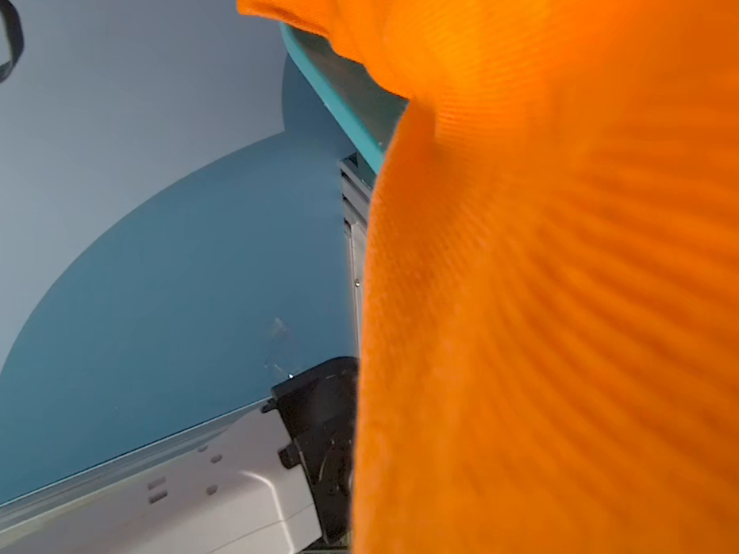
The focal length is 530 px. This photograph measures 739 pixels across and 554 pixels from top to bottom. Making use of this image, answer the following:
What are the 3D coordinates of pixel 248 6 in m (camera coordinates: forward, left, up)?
(0.263, 0.058, 0.125)

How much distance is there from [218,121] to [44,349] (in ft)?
0.920

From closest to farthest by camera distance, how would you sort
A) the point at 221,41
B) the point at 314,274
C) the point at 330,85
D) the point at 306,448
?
1. the point at 330,85
2. the point at 306,448
3. the point at 221,41
4. the point at 314,274

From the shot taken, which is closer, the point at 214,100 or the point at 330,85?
the point at 330,85

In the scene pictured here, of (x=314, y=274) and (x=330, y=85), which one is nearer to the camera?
(x=330, y=85)

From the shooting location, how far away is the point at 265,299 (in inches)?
25.79

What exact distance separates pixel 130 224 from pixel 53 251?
0.069 meters

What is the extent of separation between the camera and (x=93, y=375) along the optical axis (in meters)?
0.632

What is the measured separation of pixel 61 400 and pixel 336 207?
34.5 centimetres

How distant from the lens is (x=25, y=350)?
59.8 centimetres

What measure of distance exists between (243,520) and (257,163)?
366 mm

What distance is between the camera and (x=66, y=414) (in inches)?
25.32

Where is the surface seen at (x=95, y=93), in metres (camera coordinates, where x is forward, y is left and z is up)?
(0.504, 0.240, 0.156)

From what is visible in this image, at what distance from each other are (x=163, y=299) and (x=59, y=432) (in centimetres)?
17.6

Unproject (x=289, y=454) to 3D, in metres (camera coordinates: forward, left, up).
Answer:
(0.307, 0.040, -0.087)

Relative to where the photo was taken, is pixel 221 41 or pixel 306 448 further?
pixel 221 41

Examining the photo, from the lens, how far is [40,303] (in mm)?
581

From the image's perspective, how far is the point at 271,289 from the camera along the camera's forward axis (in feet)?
2.139

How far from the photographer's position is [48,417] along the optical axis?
63.8 centimetres

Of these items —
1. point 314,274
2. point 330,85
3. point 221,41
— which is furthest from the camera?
point 314,274

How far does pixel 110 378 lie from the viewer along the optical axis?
0.640 m

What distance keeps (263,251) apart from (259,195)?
6.3 centimetres

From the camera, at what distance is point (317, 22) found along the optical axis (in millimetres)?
250
